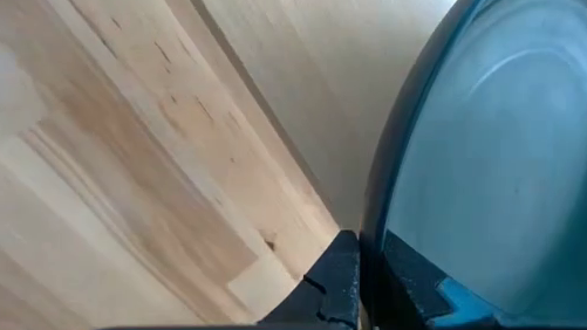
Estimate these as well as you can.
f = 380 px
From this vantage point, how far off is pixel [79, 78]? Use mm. 245 mm.
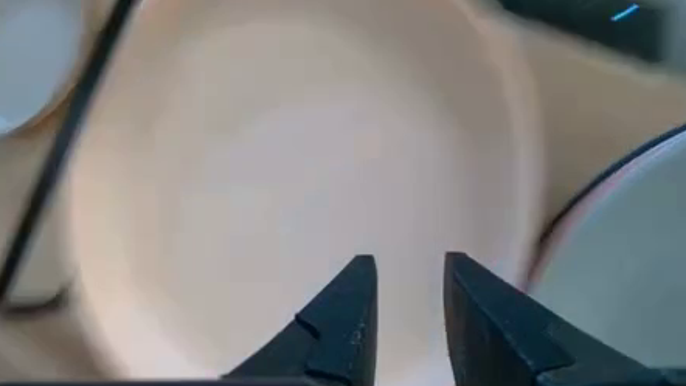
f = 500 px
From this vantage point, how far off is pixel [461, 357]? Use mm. 89 mm.
